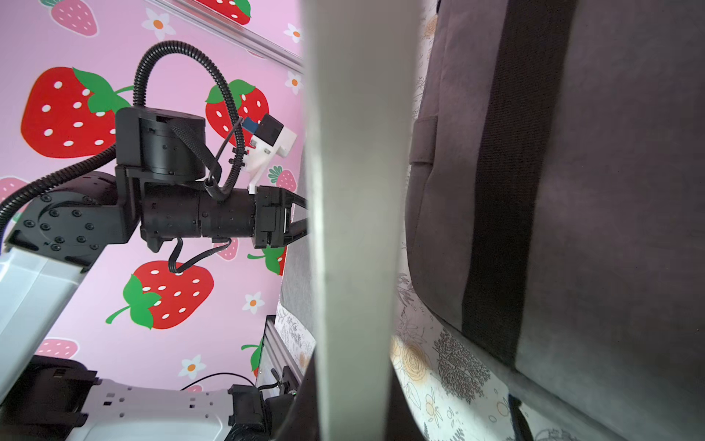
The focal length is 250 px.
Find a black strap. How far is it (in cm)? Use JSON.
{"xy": [537, 20], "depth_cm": 13.4}
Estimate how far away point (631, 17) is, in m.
0.102
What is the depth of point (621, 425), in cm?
9.5
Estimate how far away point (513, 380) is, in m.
0.130
